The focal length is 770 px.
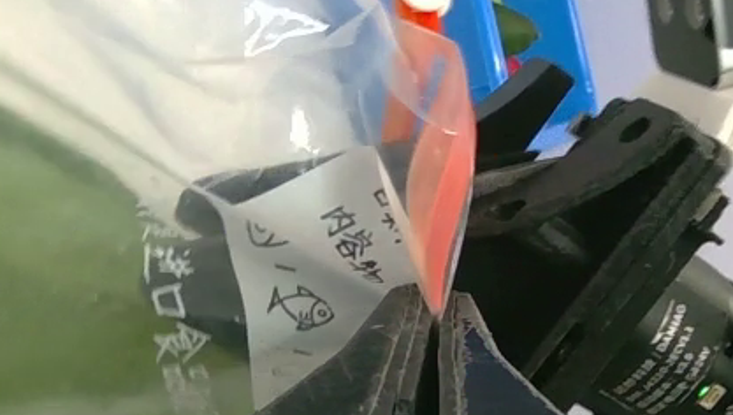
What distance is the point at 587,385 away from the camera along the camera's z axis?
184mm

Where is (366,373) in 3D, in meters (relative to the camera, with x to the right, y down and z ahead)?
(0.000, 0.022, 0.101)

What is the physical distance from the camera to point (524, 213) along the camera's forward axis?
6.93 inches

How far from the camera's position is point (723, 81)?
195 millimetres

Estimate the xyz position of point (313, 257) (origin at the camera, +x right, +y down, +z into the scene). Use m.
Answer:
(-0.010, 0.010, 0.161)

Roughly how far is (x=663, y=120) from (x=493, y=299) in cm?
5.9

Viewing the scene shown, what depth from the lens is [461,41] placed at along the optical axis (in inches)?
18.96

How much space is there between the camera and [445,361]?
0.347ft

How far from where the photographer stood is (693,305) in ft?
0.656

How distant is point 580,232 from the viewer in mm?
177

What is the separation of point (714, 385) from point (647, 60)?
64.5cm

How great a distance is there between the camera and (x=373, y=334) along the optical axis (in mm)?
118

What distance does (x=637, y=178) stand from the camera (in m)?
0.173

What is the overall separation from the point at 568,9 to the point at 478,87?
0.997ft

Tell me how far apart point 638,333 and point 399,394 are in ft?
0.396

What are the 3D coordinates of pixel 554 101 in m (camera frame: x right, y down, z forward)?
(0.060, -0.034, 0.238)

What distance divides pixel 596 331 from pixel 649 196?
0.113 ft

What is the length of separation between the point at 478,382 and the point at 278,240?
0.252 feet
